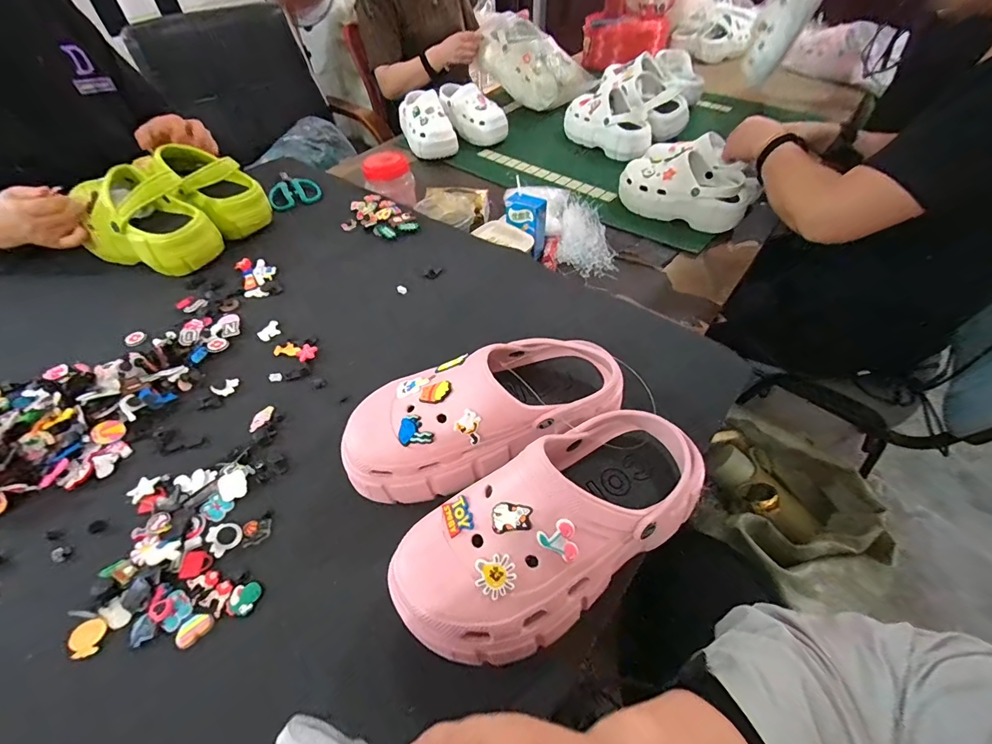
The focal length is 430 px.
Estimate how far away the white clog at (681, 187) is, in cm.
86.4
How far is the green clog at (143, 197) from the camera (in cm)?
63.2
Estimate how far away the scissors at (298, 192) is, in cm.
79.2
